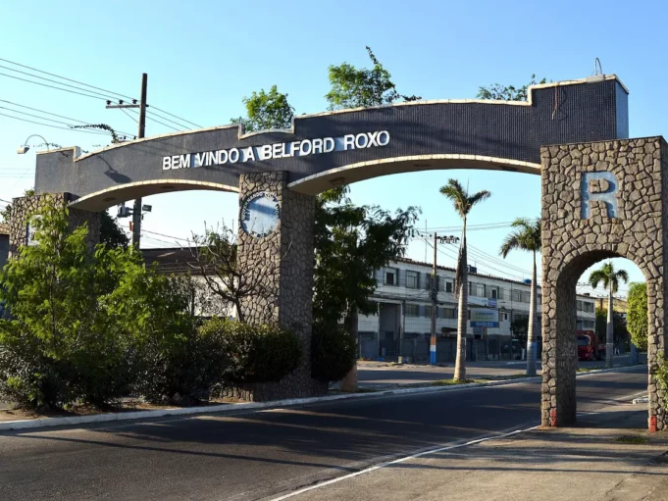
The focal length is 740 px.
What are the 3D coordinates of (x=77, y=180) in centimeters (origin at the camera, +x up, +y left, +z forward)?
(251, 928, 2687)

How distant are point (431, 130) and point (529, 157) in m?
2.99

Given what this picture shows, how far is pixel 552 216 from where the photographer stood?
57.5 feet

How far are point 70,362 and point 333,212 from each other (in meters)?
12.2

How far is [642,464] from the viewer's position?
464 inches

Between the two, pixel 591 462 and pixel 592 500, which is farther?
pixel 591 462

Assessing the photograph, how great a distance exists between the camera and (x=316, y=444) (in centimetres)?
1403

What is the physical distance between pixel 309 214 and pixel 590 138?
9404 mm

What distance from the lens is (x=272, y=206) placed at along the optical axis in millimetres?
22762

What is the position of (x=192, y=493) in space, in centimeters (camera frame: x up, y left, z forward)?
(-313, 182, 958)

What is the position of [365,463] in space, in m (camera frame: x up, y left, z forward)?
(-3.50, -0.52, 12.22)

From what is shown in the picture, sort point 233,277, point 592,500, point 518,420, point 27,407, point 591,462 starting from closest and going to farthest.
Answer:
point 592,500, point 591,462, point 27,407, point 518,420, point 233,277

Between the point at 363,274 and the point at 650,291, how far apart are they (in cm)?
1134

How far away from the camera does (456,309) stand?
7842 centimetres

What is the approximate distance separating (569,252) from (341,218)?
10412 mm

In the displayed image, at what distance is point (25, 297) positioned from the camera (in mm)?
16619

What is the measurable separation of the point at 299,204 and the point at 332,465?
494 inches

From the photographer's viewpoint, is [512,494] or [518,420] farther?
[518,420]

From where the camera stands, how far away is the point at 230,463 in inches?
462

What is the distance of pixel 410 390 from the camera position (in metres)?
28.6

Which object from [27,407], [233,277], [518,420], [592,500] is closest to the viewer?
[592,500]

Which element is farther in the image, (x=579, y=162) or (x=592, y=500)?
(x=579, y=162)

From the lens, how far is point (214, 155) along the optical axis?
23992mm
